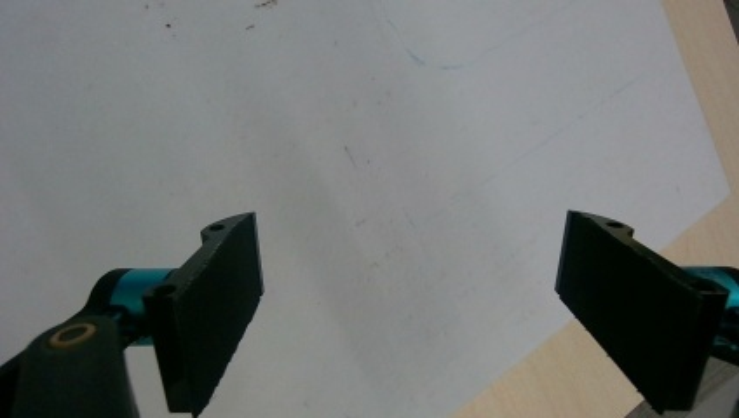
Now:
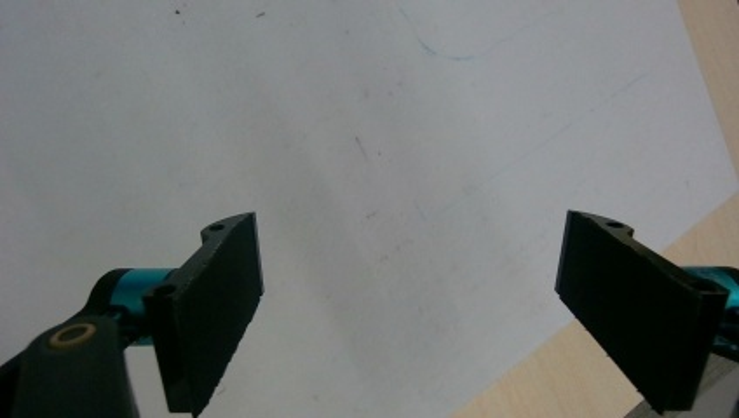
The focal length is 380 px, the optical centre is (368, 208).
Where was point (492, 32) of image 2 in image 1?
[480, 40]
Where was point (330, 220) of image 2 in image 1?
[320, 228]
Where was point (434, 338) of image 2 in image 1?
[426, 344]
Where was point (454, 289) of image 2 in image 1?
[444, 295]
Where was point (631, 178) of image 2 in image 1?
[622, 183]
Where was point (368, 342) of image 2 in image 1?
[359, 348]
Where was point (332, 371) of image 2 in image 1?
[323, 378]
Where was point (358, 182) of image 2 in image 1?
[347, 189]
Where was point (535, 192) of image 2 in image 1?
[525, 198]
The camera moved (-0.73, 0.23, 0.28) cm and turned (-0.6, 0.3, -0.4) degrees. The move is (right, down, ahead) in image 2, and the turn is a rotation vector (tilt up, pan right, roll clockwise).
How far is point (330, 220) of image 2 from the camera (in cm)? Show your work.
Match in image 1: (320, 228)
Lens distortion: small
With the camera's turn undone = (320, 228) rotated by (0.6, -0.3, 0.4) degrees = (318, 224)
Shift in x = 318 - 330 = -12 px
Pixels from centre = 318 - 368 = -50 px
Depth = (focal length × move right - pixels from centre × move ahead) / shift = (380 × (-0.73) - (-50) × 0.28) / (-12) = (-277.4 - (-14)) / (-12) = -263.4 / (-12) = 21.9 cm
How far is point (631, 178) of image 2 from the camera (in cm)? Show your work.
Match in image 1: (622, 183)
Lens distortion: small
With the camera's turn undone = (622, 183) rotated by (0.6, -0.3, 0.4) degrees = (619, 181)
Shift in x = 619 - 631 = -12 px
Pixels from centre = 619 - 368 = 251 px
Depth = (focal length × move right - pixels from centre × move ahead) / shift = (380 × (-0.73) - 251 × 0.28) / (-12) = (-277.4 - 70.28) / (-12) = -347.68 / (-12) = 29.0 cm
